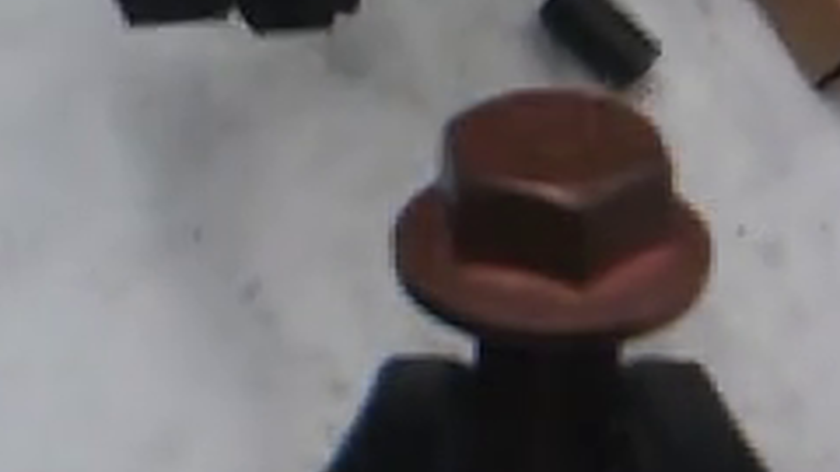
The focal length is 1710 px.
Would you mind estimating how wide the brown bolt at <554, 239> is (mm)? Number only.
19

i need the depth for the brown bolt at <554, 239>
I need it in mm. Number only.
103

